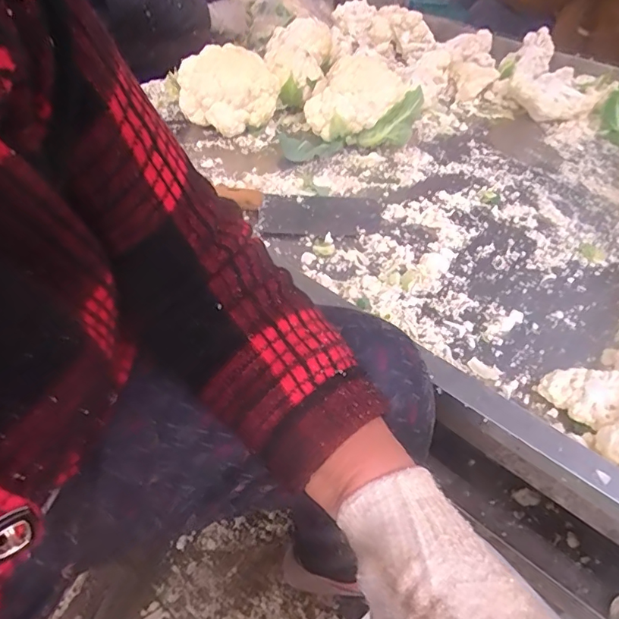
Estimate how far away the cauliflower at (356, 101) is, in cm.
88.5
